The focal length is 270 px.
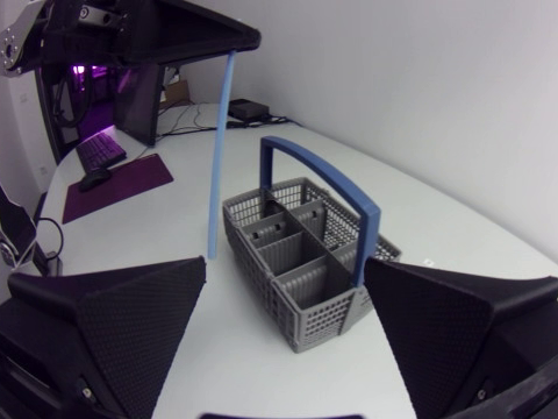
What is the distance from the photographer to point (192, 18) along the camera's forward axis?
122 mm

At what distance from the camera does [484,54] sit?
1.226ft

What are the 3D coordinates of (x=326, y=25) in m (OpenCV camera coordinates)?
(0.150, -0.600, 0.701)

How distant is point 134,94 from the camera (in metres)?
0.956

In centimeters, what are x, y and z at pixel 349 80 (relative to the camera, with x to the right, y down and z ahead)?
(21.9, -40.1, 73.8)

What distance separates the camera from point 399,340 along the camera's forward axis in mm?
73

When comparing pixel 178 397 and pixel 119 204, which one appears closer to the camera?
pixel 178 397

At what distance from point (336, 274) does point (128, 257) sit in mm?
390

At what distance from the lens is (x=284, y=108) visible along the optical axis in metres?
1.064

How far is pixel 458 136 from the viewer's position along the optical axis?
20.67 inches

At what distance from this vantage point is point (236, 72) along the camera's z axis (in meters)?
1.266

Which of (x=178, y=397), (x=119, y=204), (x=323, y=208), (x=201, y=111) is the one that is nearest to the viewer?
(x=178, y=397)

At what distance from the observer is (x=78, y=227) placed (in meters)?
0.518

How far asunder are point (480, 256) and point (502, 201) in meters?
0.188

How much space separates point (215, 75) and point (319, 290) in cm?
154.6

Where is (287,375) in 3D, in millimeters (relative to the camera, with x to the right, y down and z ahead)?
(9, 208, 285)

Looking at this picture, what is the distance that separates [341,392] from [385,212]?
0.394 metres

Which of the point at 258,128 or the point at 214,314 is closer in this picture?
the point at 214,314

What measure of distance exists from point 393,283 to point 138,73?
120.4cm

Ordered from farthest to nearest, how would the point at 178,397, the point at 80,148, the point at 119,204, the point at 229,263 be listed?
the point at 80,148, the point at 119,204, the point at 229,263, the point at 178,397

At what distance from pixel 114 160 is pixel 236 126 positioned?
1.628ft

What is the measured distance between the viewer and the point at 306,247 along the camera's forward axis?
1.121 feet

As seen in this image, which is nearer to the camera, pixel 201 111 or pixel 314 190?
pixel 314 190
